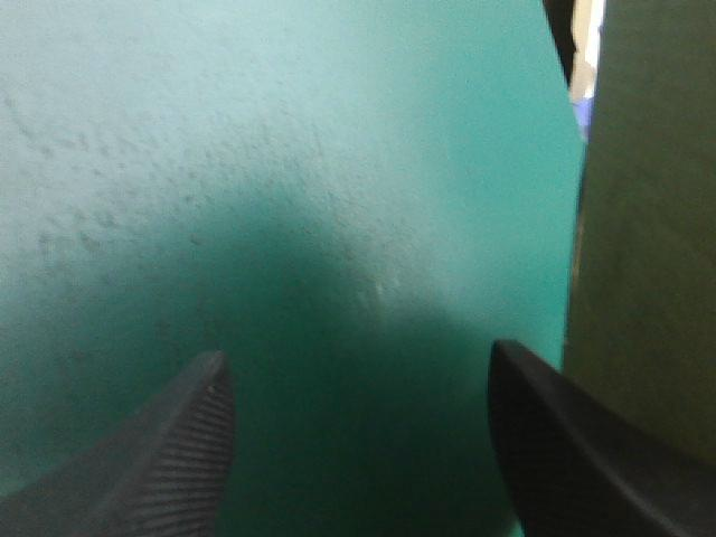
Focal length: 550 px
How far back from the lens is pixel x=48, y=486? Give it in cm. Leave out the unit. 7.2
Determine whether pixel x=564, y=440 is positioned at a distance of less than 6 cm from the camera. nope
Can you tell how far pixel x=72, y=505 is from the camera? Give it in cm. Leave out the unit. 6.6
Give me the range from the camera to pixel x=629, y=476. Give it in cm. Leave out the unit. 6.9
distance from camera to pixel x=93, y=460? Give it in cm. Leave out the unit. 7.9
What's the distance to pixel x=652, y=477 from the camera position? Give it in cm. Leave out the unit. 6.9
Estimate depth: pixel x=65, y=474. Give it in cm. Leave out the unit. 7.5
